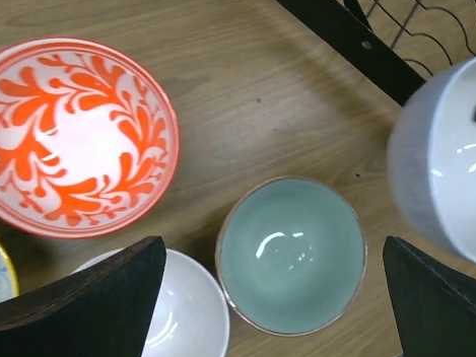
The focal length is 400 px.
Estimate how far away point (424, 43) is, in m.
0.423
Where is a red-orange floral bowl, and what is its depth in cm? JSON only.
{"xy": [71, 144], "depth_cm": 26.2}
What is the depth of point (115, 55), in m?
0.234
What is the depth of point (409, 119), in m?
0.211
